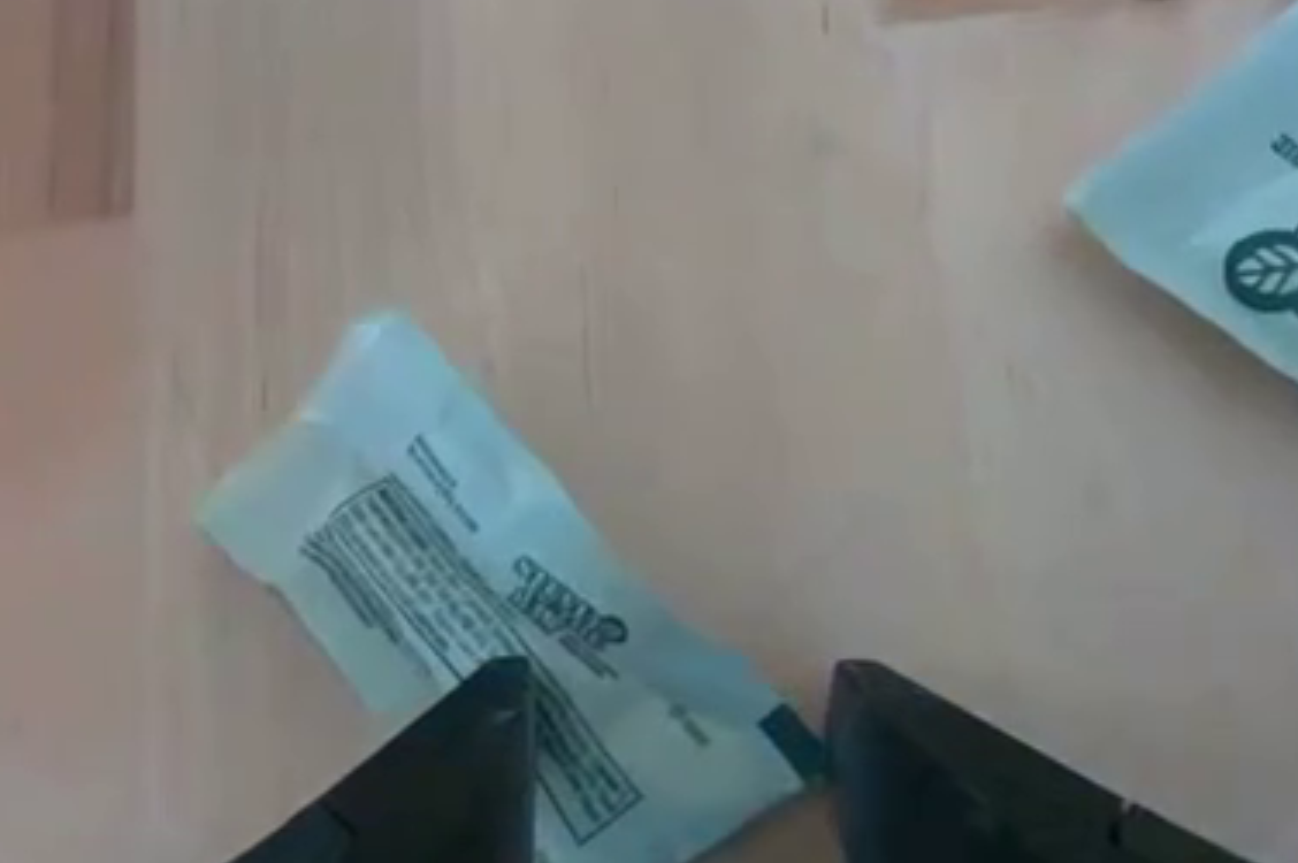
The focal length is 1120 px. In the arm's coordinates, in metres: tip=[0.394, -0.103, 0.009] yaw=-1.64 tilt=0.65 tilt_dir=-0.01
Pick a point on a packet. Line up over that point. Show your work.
Packet: pixel (502, 616)
Spot straight below the gripper: (689, 710)
Gap right in the picture: about -0.018 m
Gap up in the picture: about 0.009 m
Picture right, in the arm's axes = (cos(yaw), sin(yaw)) = (cos(-1.64), sin(-1.64)) = (-0.069, -0.998)
Picture up, in the arm's axes = (-sin(yaw), cos(yaw)) = (0.998, -0.069)
Move = gap right * picture right + gap up * picture up = -0.018 * (-0.069, -0.998) + 0.009 * (0.998, -0.069) = (0.010, 0.017) m
Goal = tip + move = (0.394, -0.103) + (0.010, 0.017) = (0.404, -0.086) m
Length of the move = sqrt(0.010^2 + 0.017^2) = 0.01972 m
Lined up before moving (within 0.02 m)? 0.01972 < 0.02, so yes
